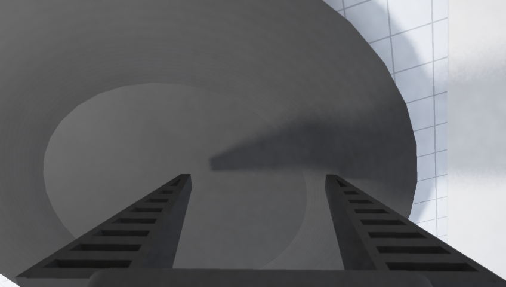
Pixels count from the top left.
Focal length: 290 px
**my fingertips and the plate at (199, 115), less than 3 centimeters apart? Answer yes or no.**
no

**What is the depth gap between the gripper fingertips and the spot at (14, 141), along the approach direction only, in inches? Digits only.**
0.2

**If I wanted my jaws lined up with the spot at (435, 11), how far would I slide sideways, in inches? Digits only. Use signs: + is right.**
2.9

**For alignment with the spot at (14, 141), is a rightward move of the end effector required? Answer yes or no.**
no

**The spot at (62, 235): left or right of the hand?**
left

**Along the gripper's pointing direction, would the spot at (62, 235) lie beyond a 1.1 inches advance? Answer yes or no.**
no

